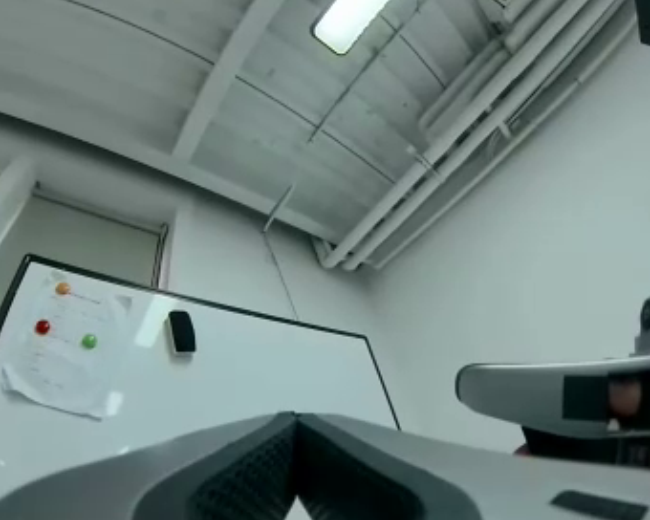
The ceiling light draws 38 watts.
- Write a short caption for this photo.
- A low view looks up past a gripper at a whiteboard, white walls and a ceiling with pipes.
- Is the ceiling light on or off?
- The ceiling light is on.
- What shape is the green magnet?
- Round
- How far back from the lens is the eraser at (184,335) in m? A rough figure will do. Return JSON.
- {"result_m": 0.6}
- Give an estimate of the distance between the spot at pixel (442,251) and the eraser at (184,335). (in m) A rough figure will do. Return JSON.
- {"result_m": 1.9}
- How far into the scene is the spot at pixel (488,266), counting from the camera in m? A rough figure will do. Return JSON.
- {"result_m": 1.8}
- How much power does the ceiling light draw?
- 38 watts
